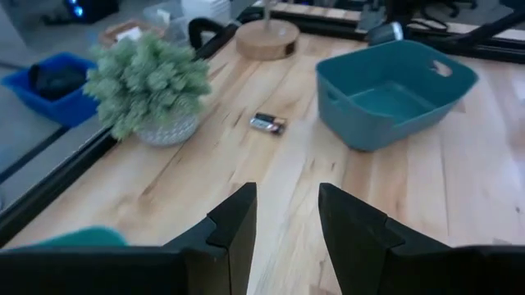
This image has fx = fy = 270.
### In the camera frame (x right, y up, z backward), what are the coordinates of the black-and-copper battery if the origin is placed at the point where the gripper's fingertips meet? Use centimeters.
[-1.0, 6.0, -29.1]

